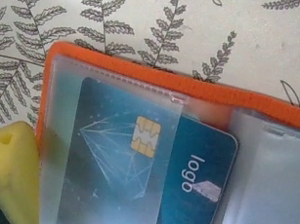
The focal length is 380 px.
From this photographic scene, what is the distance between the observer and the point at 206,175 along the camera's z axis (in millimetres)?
115

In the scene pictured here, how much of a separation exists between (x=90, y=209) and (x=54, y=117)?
37mm

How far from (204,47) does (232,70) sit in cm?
1.1

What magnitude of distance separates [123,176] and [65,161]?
1.00 inches

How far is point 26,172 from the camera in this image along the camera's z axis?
0.123m

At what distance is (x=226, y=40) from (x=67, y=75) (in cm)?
5.8

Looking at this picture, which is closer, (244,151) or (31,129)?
(244,151)

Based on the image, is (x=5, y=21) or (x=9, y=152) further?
(x=5, y=21)

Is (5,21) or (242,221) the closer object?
(242,221)

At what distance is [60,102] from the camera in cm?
14.0

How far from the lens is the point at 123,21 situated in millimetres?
124

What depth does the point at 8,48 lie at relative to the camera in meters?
0.150

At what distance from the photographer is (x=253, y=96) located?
10.7cm

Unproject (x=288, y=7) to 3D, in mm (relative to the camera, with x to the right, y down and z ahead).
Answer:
(37, -28, 99)

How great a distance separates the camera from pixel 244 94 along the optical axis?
108 millimetres

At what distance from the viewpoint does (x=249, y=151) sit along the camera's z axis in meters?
0.109

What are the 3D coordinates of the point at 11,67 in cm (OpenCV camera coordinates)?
(-5.4, -1.7, 15.0)

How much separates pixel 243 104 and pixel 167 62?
0.089ft

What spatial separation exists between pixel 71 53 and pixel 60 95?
16mm

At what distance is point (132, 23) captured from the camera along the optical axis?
0.122 meters

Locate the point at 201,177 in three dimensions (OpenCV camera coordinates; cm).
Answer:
(1.6, 2.0, 11.6)
